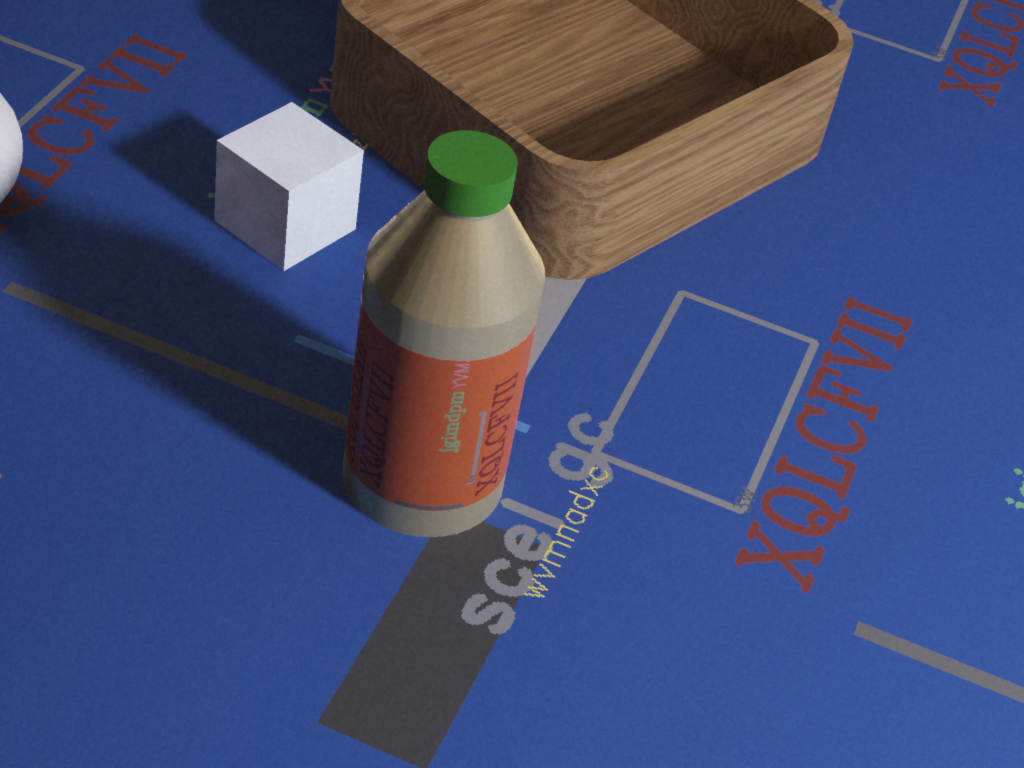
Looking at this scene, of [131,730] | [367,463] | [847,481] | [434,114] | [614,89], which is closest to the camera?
[131,730]

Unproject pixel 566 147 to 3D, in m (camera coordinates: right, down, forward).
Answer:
(0.026, -0.114, 0.866)

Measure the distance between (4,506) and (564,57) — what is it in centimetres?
39.5

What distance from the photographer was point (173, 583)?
0.65 meters

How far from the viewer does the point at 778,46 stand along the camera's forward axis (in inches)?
35.54

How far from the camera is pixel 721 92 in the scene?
0.92 meters

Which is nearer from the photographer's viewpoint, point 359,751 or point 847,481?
point 359,751

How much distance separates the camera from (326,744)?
0.61m

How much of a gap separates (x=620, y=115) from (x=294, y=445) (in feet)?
0.92

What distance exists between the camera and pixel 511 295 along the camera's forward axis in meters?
0.61

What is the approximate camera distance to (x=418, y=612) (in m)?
0.66

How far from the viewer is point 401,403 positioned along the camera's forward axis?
0.64 meters

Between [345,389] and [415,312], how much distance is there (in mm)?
133

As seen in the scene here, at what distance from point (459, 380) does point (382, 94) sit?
0.24 m

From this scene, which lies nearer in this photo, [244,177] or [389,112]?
[244,177]

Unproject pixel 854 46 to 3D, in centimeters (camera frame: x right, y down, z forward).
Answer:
(18.5, -18.2, 97.3)

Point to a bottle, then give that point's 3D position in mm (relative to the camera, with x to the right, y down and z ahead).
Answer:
[443, 345], at (-23, -13, 614)

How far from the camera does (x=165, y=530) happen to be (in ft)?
2.19
